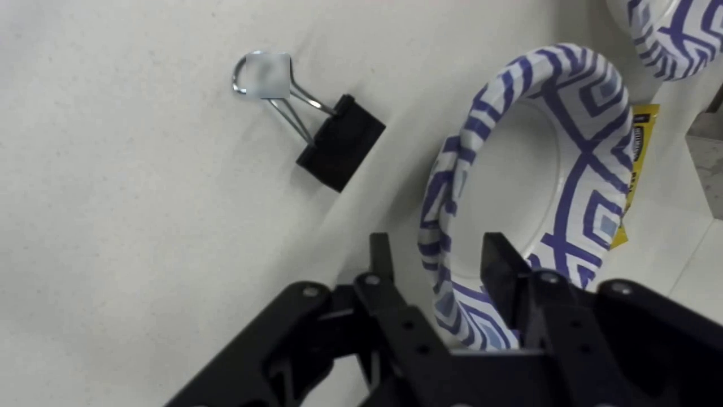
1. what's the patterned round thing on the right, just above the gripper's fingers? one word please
bowl
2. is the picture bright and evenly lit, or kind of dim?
it's kind of dim, with soft greyish light and faint shadows.
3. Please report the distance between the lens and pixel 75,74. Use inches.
about 4.7 inches
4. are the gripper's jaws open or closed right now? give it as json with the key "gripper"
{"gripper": "open"}
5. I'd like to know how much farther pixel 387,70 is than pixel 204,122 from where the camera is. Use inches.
about 1.3 inches
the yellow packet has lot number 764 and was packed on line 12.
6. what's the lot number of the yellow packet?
the yellow packet's lot number is 764.
